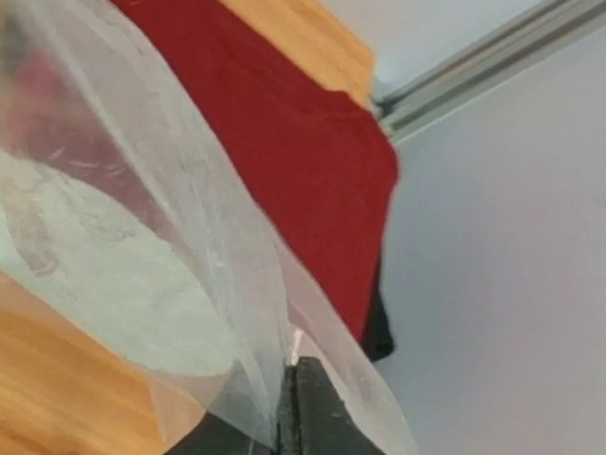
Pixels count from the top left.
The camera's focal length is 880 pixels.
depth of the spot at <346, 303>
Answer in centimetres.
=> 56.9 cm.
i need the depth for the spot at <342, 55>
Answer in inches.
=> 29.2 in.
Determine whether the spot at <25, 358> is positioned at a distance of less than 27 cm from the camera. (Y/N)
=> N.
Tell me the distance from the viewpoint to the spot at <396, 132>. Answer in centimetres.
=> 78.7 cm.
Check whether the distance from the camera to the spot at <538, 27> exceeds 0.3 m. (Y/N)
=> Y.
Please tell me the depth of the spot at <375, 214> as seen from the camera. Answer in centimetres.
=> 61.8 cm.
